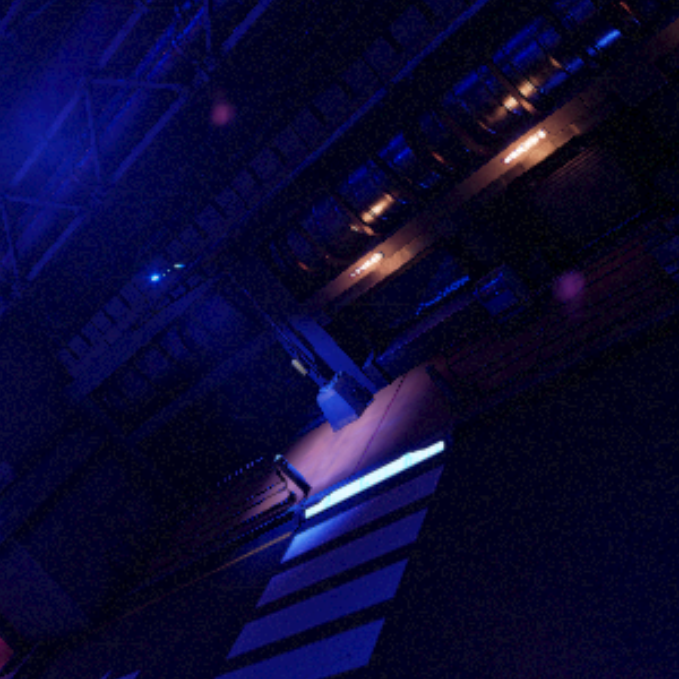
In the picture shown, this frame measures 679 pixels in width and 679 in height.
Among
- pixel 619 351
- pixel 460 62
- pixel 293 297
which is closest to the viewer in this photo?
pixel 619 351

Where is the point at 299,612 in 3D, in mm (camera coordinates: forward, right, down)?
(13948, -653, 4517)

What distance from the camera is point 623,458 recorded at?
9.93m

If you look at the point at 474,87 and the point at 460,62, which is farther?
the point at 474,87

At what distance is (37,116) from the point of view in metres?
23.9

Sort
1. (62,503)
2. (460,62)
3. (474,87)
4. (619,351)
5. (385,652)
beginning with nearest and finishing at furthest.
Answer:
(385,652) → (619,351) → (460,62) → (474,87) → (62,503)

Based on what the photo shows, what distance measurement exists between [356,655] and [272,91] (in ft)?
37.1

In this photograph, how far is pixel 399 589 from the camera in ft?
39.0

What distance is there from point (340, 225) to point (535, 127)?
18.2 ft

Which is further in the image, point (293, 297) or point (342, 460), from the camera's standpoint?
point (293, 297)

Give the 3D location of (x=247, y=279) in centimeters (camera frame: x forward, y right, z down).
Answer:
(1945, -242, -175)

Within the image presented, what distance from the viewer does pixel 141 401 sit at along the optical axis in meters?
24.8

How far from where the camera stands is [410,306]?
1891 centimetres

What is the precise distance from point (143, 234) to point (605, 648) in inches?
633

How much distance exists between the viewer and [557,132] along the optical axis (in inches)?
548

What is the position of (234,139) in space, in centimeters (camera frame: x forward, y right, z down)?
(1890, -283, -546)

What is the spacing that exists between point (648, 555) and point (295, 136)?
1168 cm

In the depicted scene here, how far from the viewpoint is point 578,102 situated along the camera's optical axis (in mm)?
13422

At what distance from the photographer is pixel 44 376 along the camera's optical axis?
1011 inches

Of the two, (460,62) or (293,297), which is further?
(293,297)

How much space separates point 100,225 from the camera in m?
20.6

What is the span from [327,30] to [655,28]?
7.18 meters

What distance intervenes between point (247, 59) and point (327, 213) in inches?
165
